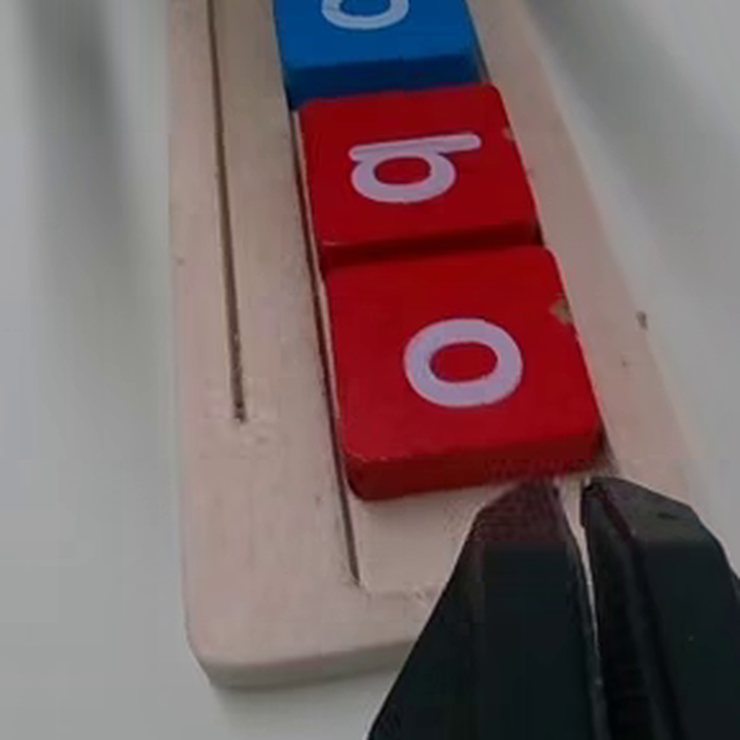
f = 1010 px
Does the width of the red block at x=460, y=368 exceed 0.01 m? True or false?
true

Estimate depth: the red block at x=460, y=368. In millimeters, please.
124 mm

